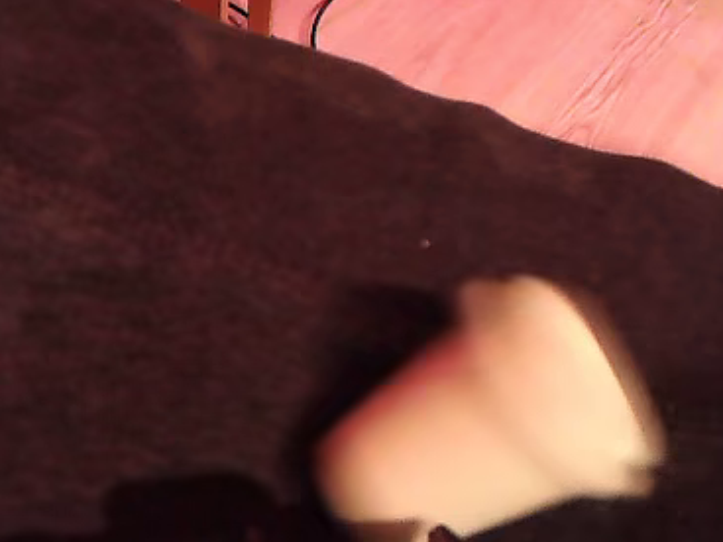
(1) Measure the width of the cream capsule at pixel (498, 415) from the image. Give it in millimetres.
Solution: 39 mm
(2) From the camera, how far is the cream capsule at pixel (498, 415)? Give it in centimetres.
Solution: 15.2 cm
